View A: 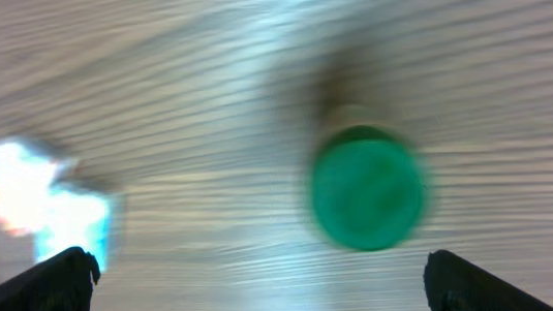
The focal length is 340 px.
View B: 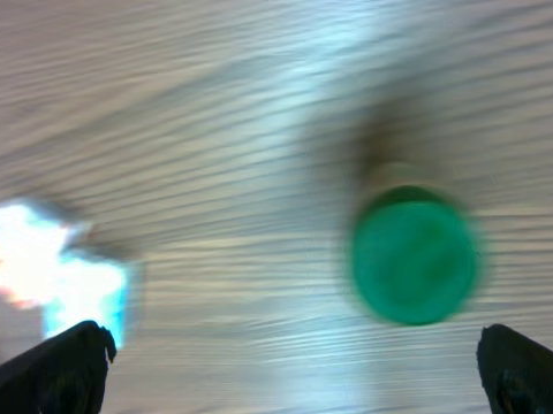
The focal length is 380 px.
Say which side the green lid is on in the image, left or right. right
